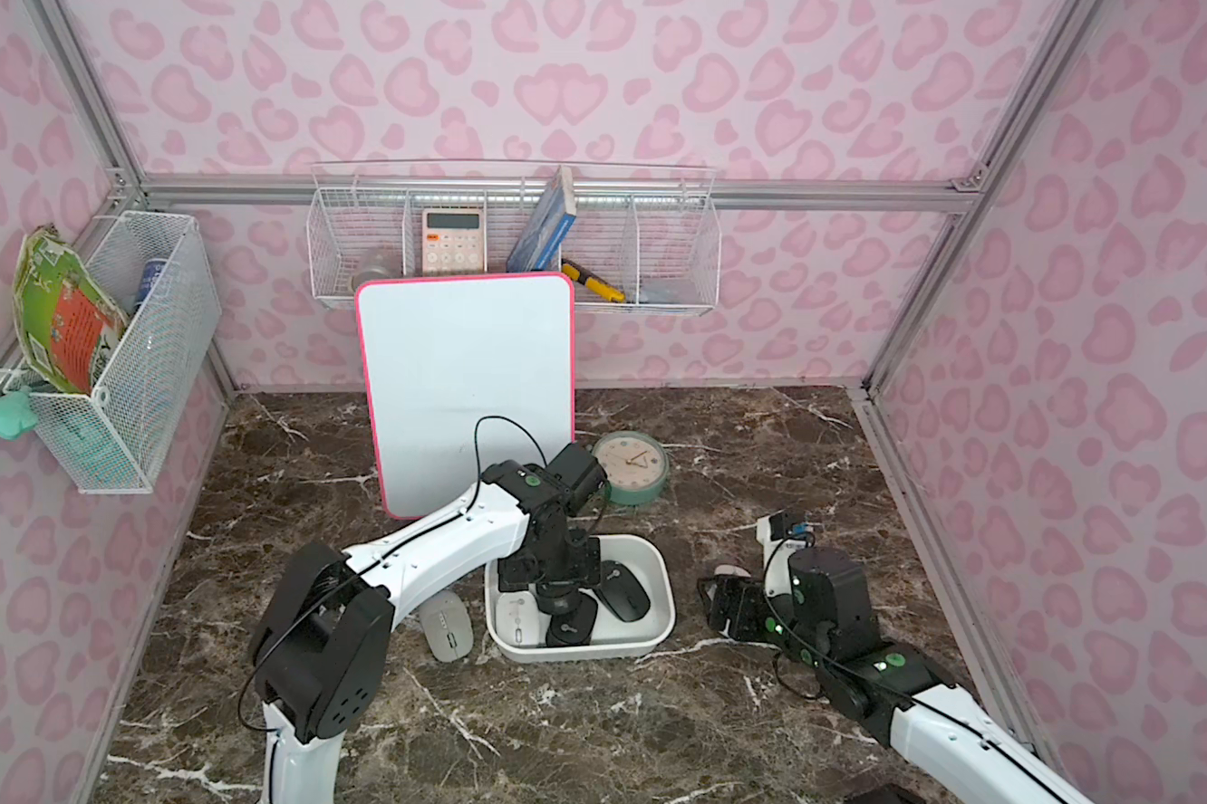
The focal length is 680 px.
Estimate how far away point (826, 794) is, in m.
0.803
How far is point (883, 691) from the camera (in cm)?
57.1
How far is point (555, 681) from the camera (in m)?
0.891
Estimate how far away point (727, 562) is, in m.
1.005
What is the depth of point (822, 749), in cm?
83.4
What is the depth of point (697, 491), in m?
1.087
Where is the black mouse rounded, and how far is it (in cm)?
(620, 591), 94.8 cm
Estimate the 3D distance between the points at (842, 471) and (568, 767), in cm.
65.2
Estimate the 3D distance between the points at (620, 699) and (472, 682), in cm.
19.3
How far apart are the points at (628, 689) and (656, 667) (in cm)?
4.8
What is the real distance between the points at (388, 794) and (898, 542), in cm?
80.6
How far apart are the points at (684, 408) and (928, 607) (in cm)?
47.7
